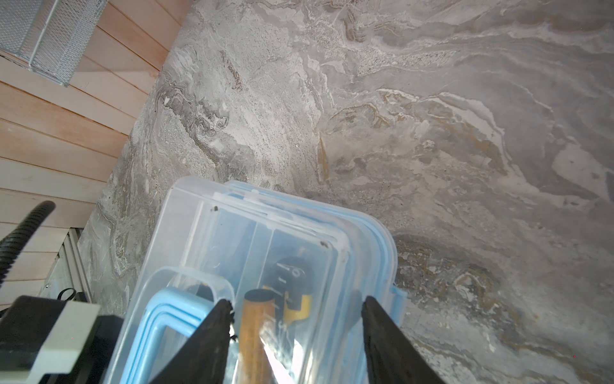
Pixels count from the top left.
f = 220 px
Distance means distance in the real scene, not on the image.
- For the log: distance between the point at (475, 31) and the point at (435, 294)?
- about 216 millimetres
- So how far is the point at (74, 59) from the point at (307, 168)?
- about 469 millimetres
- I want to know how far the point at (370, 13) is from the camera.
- about 253 millimetres
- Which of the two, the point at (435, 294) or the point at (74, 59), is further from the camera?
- the point at (74, 59)
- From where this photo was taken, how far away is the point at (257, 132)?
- about 302 millimetres
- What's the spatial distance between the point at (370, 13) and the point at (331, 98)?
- about 105 millimetres
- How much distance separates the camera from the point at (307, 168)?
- about 247 millimetres
